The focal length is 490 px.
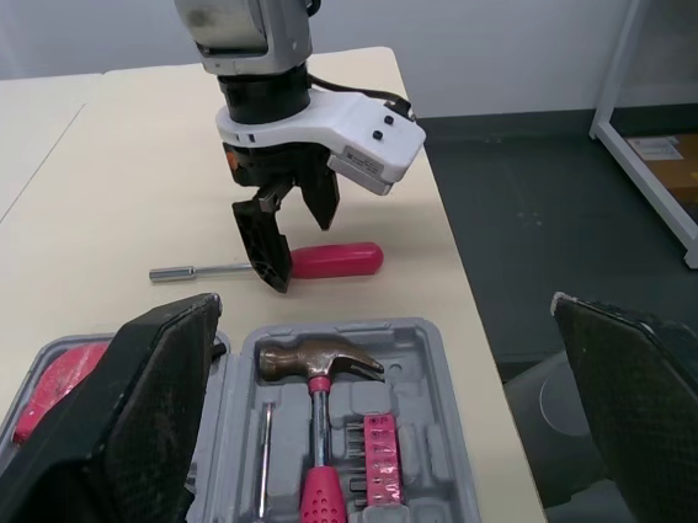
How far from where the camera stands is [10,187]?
1.507 feet

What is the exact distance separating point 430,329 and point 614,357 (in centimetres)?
21.1

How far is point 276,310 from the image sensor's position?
325mm

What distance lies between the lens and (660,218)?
1.408 metres

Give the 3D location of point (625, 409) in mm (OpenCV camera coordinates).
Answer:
(44, 24, 77)

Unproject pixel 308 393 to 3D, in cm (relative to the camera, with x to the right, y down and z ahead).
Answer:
(-2.2, 7.3, 26.8)

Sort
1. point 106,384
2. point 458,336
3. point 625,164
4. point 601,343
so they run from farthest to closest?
point 625,164 > point 458,336 > point 601,343 > point 106,384

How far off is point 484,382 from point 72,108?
556 mm

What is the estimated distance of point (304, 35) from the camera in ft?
0.826

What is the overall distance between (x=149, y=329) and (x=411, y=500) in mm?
196

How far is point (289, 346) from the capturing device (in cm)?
29.1

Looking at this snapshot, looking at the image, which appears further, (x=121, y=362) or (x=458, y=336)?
(x=458, y=336)

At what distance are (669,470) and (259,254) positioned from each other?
0.263 meters

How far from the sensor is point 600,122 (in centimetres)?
166.1

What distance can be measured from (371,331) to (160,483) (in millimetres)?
231

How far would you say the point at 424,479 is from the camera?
0.235 metres

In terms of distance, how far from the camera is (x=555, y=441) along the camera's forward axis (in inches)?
13.95

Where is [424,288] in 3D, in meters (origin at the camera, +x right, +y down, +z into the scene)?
(0.052, 0.019, 0.336)

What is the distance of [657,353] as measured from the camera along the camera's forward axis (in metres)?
0.070

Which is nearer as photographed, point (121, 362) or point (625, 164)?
point (121, 362)

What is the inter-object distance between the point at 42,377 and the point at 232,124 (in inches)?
7.12

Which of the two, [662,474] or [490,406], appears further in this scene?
[490,406]

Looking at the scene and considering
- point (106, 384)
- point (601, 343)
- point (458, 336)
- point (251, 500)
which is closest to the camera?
point (106, 384)
